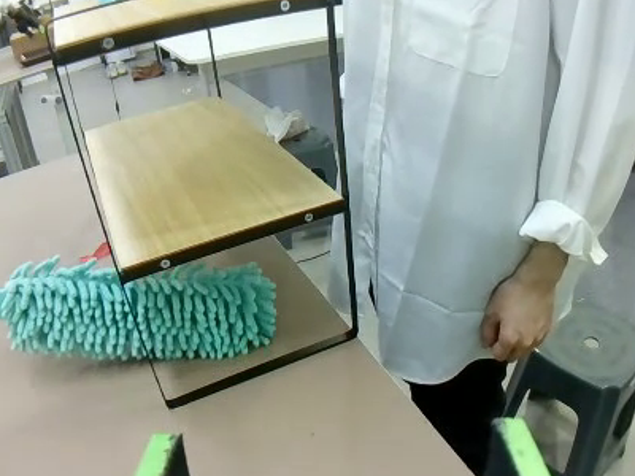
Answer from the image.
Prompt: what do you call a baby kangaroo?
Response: a baby kangaroo is called a joey.

Prompt: Where along the depth axis is the person located at <505, 121>, counting from the camera? (Unit: centimetres)
Response: It's about 56.7 cm away.

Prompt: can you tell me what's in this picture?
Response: a small rack with wooden shelves and a black frame stands on a table with a fluffy teal duster, while someone in a white shirt stands beside it and a dark plastic stool sits nearby.

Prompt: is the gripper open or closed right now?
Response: the gripper is open, with its two green-tipped fingers spread wide apart.

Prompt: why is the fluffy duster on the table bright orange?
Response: it's not orange, the fluffy duster is teal.

